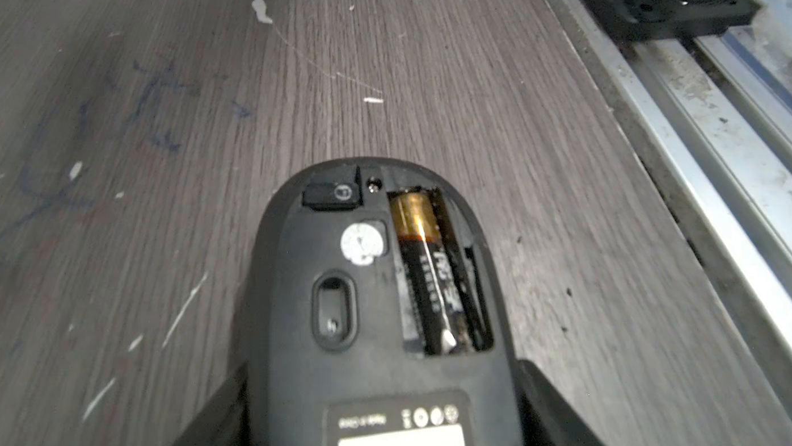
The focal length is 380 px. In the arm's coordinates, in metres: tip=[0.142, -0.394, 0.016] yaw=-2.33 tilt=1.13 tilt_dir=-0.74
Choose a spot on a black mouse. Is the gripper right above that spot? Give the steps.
Black mouse: at (377, 302)
Where the gripper would land: (379, 383)
Offset right in the image ≈ 0.000 m
Offset up in the image ≈ 0.010 m
Image right, in the arm's axes = (cos(yaw), sin(yaw)) = (cos(-2.33), sin(-2.33)) = (-0.688, -0.725)
Image up, in the arm's axes = (-sin(yaw), cos(yaw)) = (0.725, -0.688)
Move = offset right × image right + offset up × image up = 0.000 × (-0.688, -0.725) + 0.010 × (0.725, -0.688) = (0.007, -0.007) m
New position = tip + move = (0.142, -0.394) + (0.007, -0.007) = (0.149, -0.401) m
Length of the move = √(0.007² + (-0.007)²) = 0.010 m
Lined up (within 0.02 m)? 0.010 < 0.02, so yes
